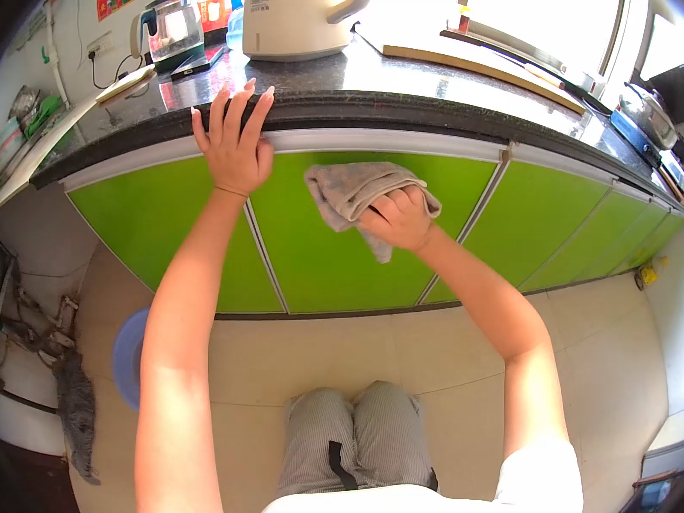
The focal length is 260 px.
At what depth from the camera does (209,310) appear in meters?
0.251

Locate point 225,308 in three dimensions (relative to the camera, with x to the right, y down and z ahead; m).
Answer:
(-0.528, 0.235, 1.094)

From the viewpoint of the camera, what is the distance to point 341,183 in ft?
0.954

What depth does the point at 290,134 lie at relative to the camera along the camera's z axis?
0.313m

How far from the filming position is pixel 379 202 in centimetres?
28.1

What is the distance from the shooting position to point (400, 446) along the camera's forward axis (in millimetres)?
515

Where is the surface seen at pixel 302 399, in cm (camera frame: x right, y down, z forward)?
(-11.0, 39.0, 63.7)

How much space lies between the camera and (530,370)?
0.224 m

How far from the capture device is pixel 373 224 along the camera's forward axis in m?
0.297

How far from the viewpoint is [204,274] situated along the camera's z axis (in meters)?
0.251

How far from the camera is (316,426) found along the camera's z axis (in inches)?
21.64
